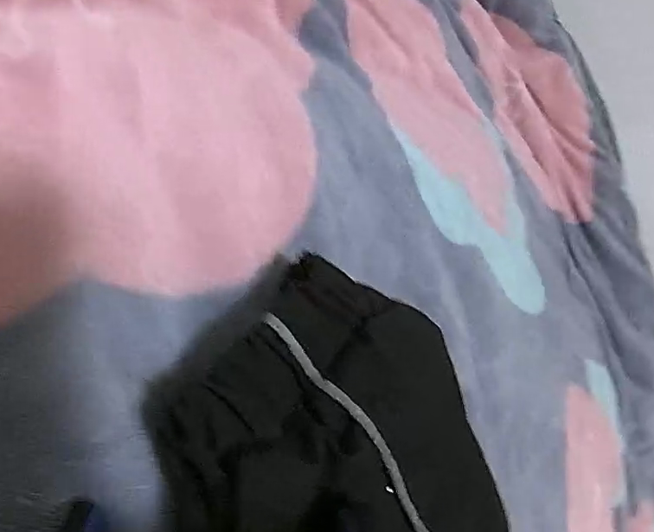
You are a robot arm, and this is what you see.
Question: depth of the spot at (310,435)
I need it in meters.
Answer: ~0.13 meters

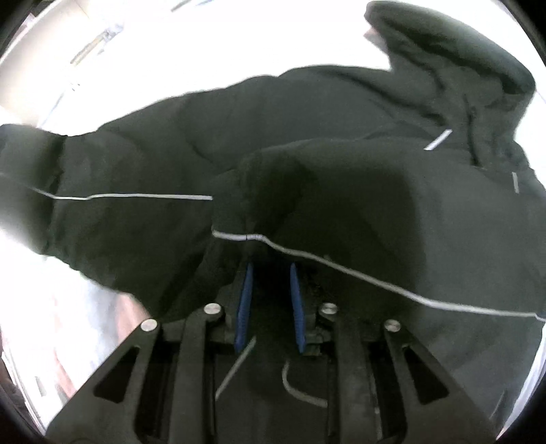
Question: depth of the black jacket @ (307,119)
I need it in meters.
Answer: ~0.19 meters

